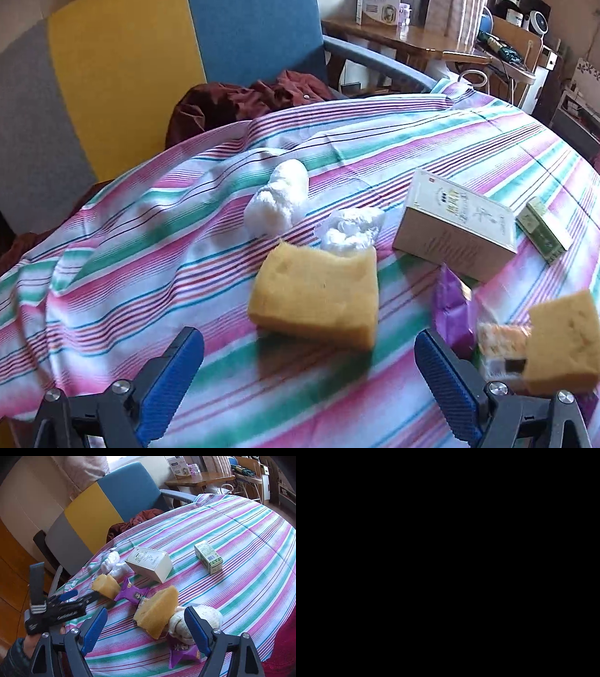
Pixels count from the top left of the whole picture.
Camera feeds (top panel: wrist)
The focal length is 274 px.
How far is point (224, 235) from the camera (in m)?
0.214
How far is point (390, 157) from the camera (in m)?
0.293
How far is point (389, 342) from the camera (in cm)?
17.9
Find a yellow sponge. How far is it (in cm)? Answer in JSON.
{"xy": [317, 296], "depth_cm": 15.1}
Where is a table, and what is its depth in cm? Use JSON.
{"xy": [230, 411], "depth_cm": 14.8}
